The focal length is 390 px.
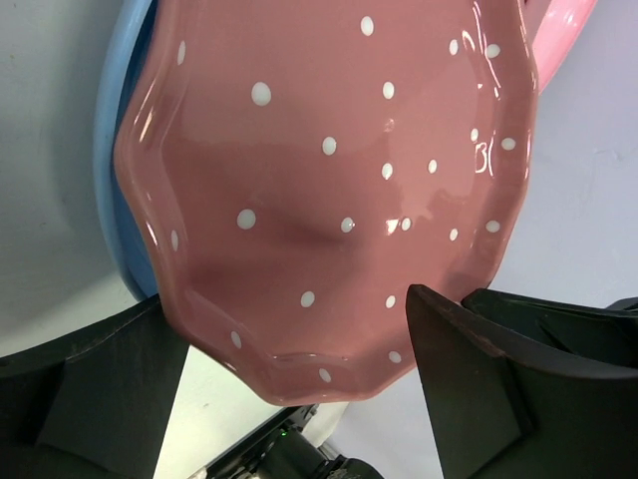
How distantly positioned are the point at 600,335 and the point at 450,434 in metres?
0.133

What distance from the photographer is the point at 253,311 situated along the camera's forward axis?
14.0cm

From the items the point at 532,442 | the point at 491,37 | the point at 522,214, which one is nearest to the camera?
the point at 532,442

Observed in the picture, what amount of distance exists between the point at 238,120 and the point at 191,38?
0.025 m

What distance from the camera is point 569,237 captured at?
1.648 ft

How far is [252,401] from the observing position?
336 mm

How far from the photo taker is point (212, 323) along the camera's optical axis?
0.125 m

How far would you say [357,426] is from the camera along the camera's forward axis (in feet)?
2.382

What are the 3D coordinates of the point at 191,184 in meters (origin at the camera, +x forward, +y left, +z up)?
(0.117, 0.037, 0.019)

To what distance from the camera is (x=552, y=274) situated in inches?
20.44

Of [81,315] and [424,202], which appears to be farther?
[424,202]

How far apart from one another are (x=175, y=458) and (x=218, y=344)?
0.206 m

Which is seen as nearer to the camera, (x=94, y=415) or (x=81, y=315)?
(x=94, y=415)

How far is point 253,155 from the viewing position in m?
0.126

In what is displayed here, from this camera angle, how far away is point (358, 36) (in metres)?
0.137

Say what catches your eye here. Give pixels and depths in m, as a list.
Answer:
- speckled plate (329, 170): 0.144 m

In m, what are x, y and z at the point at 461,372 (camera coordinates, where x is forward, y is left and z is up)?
(0.095, -0.036, -0.031)
